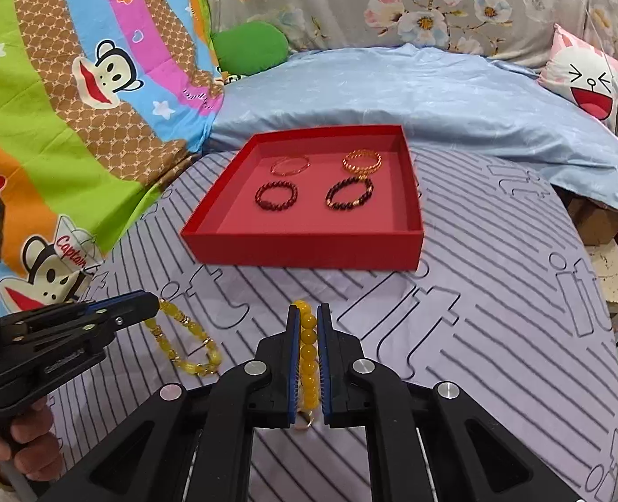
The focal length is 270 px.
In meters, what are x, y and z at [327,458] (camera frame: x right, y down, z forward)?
(0.013, 0.146, 0.152)

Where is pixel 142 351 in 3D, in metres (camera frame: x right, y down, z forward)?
(-0.172, 0.105, 0.232)

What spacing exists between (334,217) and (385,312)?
0.135 m

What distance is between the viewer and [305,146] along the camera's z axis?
42.0 cm

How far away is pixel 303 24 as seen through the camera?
90.9 centimetres

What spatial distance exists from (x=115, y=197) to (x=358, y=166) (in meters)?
0.427

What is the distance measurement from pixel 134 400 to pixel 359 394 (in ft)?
0.799

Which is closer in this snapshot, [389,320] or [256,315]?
[389,320]

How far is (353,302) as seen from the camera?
0.772 feet

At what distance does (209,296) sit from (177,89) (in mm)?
610

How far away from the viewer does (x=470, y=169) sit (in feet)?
1.116

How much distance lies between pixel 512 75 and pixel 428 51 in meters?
0.366

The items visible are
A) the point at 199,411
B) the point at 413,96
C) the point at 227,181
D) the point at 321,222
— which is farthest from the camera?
the point at 413,96

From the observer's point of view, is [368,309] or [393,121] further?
[393,121]

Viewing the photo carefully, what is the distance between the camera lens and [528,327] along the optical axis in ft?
0.579

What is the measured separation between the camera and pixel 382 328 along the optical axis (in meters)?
0.214

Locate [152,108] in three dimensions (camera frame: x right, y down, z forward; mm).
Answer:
(-356, -323, 488)

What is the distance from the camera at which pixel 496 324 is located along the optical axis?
188 mm

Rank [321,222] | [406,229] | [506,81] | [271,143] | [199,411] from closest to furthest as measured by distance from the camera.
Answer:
1. [199,411]
2. [406,229]
3. [321,222]
4. [271,143]
5. [506,81]

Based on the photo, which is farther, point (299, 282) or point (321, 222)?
point (321, 222)

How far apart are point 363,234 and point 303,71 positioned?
2.736 feet

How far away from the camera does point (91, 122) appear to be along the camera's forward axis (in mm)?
368

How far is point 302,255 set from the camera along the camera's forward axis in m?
0.253
